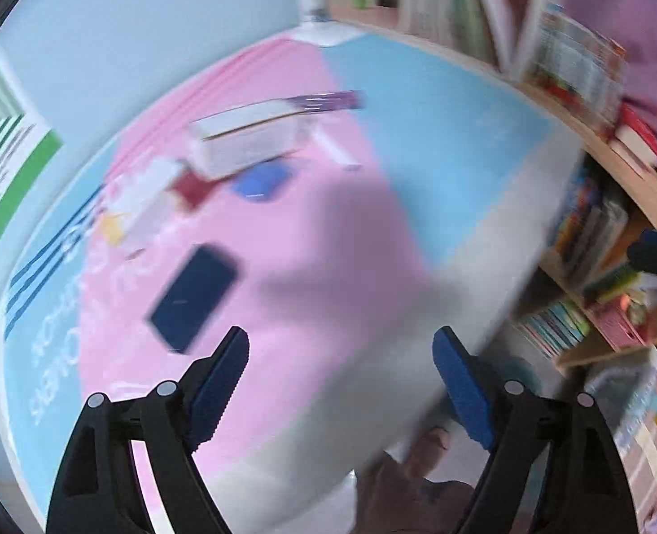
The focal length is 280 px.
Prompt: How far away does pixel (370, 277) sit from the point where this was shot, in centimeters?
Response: Approximately 22.3 cm.

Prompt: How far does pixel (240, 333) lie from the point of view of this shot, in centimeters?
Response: 10.5 cm, roughly.

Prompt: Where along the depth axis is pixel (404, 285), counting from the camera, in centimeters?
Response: That's 21.8 cm.

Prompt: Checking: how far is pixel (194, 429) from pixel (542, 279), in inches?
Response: ~42.9 in

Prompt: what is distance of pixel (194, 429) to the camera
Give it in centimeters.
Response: The camera is 6.4 cm from pixel (194, 429).

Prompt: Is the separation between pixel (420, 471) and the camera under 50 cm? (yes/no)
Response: No.

